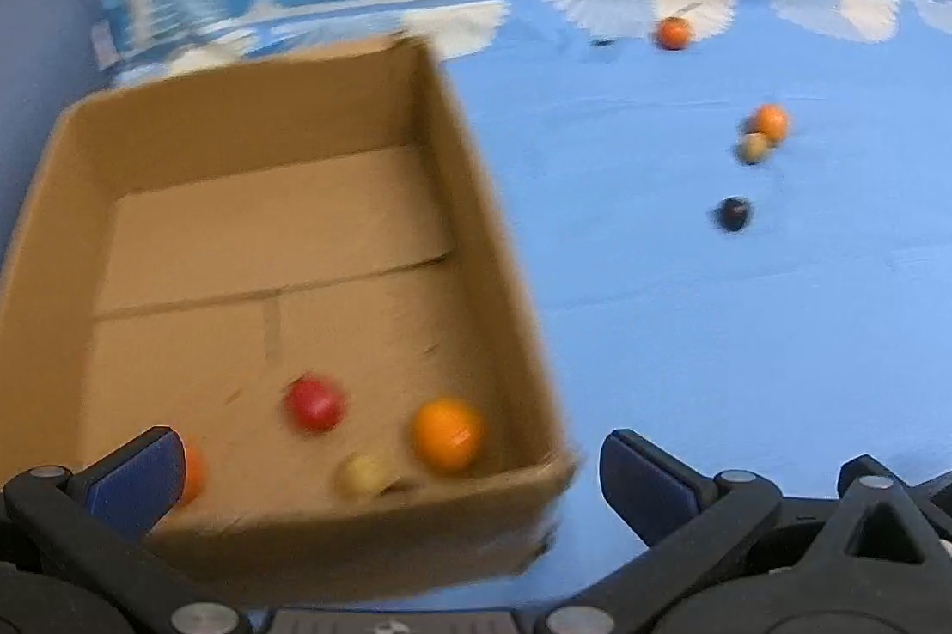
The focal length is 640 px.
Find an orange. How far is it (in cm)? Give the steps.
Location: (448, 428)
Opposite edges: (437, 471), (455, 398)
Apparent size = sqrt((455 - 437)^2 + (471 - 398)^2) = 75 px
Actual size: about 4.0 cm
Depth = focal length * actual size / apparent size = 640 * 4.0 / 75 = 34.1 cm
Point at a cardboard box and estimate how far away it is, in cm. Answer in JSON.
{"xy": [224, 234], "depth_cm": 47.3}
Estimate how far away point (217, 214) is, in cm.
48.6
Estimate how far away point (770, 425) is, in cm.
35.7
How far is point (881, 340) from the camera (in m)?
0.376
